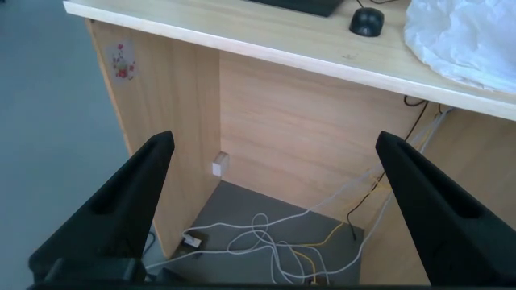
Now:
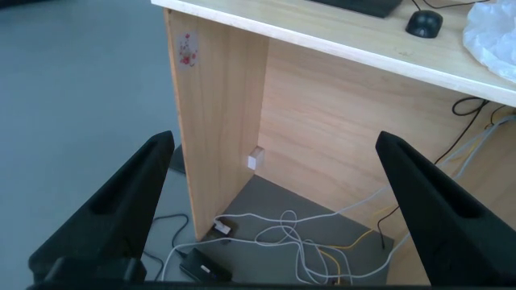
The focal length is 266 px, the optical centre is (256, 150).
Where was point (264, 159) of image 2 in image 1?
[229, 164]
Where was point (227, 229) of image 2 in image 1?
[198, 241]
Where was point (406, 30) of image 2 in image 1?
[350, 29]
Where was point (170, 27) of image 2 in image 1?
[96, 39]
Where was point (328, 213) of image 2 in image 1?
[300, 212]
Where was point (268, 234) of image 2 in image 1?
[240, 241]
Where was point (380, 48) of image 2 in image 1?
[323, 52]
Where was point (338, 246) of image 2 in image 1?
[311, 243]
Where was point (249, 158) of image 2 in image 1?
[213, 165]
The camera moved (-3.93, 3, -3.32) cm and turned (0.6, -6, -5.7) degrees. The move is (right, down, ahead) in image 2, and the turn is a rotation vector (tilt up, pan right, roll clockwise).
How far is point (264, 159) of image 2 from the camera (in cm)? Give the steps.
Match in image 1: (229, 164)
Lens distortion: small
Corrected for the turn = (229, 164) rotated by (-0.6, 6, 5.7) degrees = (256, 165)
Parallax in x = 256 − 264 = -8 px, too small to triangulate
Depth ≈ 126.2 cm
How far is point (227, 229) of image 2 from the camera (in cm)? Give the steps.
Match in image 1: (198, 241)
Lens distortion: small
Corrected for the turn = (198, 241) rotated by (-0.6, 6, 5.7) degrees = (218, 238)
Parallax in x = 218 − 227 = -9 px, too small to triangulate
Depth ≈ 117.3 cm
